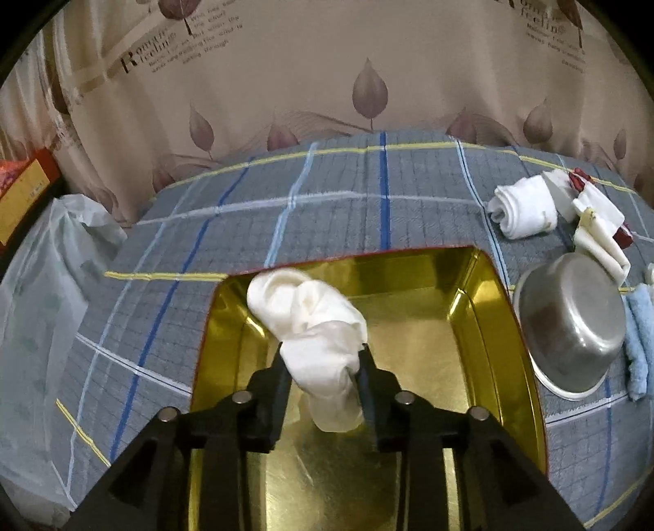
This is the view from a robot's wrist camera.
i need the depth for the gold tin located at 462,351
=> Roughly 140 mm from the viewpoint.
Is it the case that the cream cloth located at 311,323 is closer to the camera than the point at 521,168? Reply YES or NO.
=> YES
Taking 430 mm as the threshold, is the point at 170,311 beyond it from the camera? Reply YES or NO.
=> NO
Report the depth value at the point at 156,105.
=> Depth: 286 mm.
Which is nearest the camera out of the point at 364,102 and the point at 167,203?
=> Pretty sure it's the point at 364,102.
What's the 3D distance the cream cloth located at 311,323 to the gold tin located at 462,351?
=> Around 102 mm, point to point.
